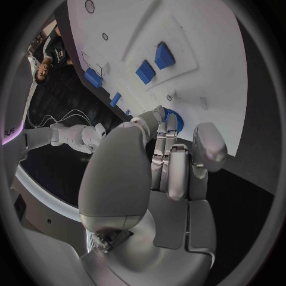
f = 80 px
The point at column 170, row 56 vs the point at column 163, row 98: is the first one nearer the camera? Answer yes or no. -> Yes.
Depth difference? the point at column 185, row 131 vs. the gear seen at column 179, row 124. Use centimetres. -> 3.3
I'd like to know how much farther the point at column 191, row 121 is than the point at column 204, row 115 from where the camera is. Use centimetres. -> 3.8
